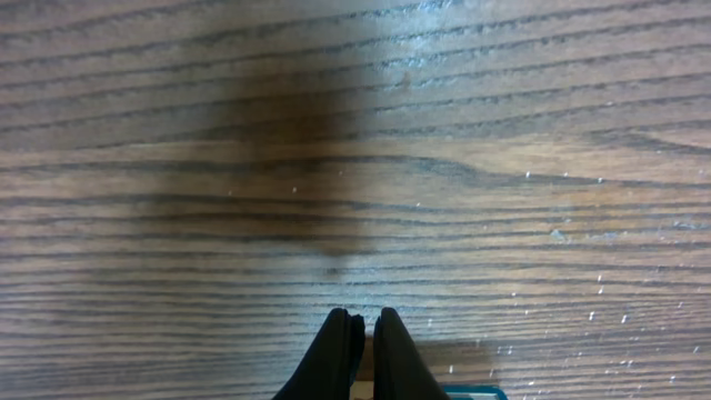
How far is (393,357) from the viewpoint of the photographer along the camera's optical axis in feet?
0.218

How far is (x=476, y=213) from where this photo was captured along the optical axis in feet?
0.373

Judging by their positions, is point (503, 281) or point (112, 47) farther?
point (503, 281)

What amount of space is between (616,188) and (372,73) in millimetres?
86

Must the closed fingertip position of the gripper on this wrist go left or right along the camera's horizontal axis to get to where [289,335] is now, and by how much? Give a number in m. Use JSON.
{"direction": "left", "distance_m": 0.022}

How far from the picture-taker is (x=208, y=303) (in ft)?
0.383

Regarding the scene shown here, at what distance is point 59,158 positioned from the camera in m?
0.100

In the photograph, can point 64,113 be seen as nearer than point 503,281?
Yes

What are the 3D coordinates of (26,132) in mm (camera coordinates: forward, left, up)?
(97, 90, 19)

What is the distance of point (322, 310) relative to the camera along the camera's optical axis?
0.120 meters

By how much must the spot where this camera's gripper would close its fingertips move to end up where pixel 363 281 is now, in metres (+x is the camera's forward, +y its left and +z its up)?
(0.023, -0.003, 0.007)

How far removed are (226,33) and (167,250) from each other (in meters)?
0.066

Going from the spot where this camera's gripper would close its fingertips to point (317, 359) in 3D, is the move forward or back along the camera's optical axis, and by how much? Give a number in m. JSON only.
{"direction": "back", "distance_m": 0.030}

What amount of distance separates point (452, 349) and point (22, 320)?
142mm

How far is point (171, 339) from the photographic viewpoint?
120 millimetres

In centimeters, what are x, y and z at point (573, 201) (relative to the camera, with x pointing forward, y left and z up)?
(11.5, -7.0, 0.0)

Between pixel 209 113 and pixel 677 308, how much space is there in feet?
0.567

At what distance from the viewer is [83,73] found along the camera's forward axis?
0.094m

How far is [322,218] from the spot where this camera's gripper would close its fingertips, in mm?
34

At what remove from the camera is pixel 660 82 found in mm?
105

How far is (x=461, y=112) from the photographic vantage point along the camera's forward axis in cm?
10.4

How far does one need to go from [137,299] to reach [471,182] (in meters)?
0.112

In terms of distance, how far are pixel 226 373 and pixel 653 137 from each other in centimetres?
16.0

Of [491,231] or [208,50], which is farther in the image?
[491,231]

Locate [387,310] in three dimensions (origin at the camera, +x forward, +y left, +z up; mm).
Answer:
(89, -8, -27)
